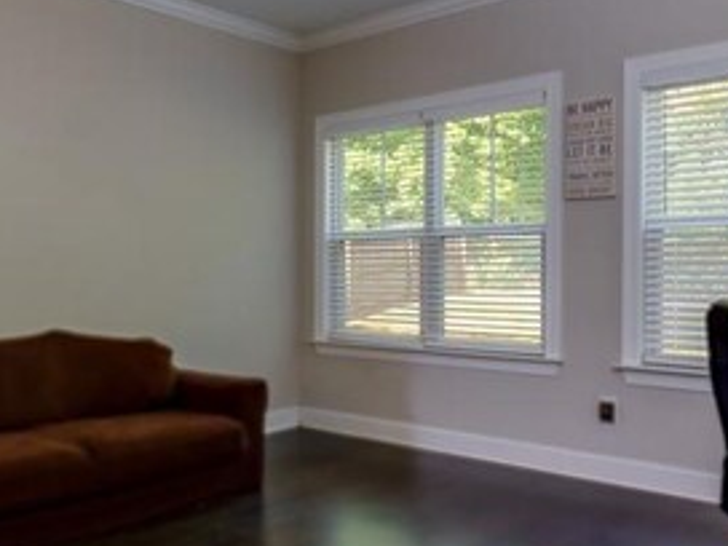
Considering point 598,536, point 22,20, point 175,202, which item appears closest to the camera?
point 598,536

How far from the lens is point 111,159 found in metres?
4.41

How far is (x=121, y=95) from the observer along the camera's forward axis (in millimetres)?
4476

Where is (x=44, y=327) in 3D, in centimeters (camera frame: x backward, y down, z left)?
(-406, 30, 172)

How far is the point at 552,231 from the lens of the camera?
4.45m

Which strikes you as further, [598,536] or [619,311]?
[619,311]

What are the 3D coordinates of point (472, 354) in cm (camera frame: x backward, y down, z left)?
(-475, 50, -63)

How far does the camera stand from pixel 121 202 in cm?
446

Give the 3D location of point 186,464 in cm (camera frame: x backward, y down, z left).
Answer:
(-355, 90, 84)

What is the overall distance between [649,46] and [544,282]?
1278 mm

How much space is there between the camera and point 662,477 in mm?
4016

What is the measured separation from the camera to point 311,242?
18.3ft

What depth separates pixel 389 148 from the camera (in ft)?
17.2

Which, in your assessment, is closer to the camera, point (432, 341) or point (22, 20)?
point (22, 20)

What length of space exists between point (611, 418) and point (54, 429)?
2813mm

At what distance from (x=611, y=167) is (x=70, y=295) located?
295 centimetres

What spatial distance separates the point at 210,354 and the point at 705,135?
9.94 ft

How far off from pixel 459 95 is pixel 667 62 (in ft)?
3.88

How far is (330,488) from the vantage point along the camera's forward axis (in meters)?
4.01

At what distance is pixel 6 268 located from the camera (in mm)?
3900

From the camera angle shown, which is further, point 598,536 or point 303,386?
point 303,386

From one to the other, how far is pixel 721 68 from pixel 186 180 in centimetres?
293

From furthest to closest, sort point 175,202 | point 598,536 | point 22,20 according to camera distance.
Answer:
point 175,202, point 22,20, point 598,536
